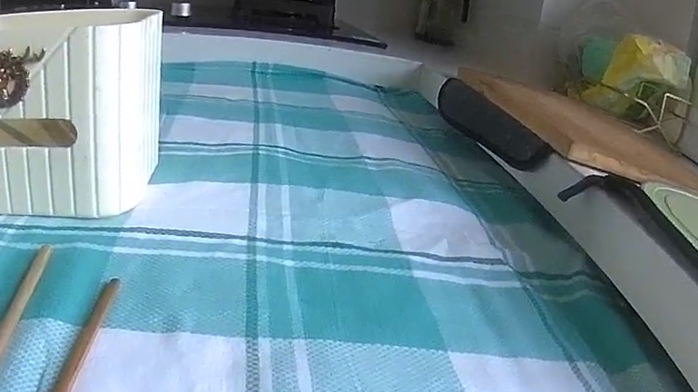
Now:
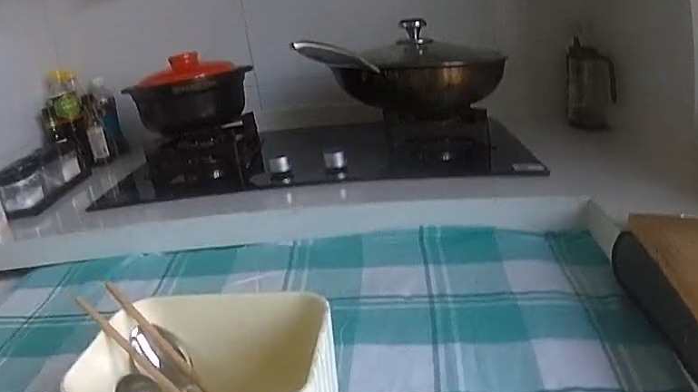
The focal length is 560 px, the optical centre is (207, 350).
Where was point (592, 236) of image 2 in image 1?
[420, 94]
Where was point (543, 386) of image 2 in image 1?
[362, 154]
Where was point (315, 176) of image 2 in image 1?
hidden
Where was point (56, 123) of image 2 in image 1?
out of view
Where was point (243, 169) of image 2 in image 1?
hidden
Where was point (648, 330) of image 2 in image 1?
[470, 149]
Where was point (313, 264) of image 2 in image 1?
hidden
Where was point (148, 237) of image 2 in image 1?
out of view
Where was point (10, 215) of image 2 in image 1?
out of view
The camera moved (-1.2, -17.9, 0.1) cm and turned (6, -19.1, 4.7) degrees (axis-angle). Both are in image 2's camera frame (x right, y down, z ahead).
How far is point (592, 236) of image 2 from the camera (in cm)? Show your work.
Same point in image 1: (420, 94)
Lens distortion: too large to triangulate
Depth ≈ 59.9 cm
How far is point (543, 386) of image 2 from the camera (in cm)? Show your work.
Same point in image 1: (362, 154)
Lens distortion: too large to triangulate
Depth ≈ 41.9 cm
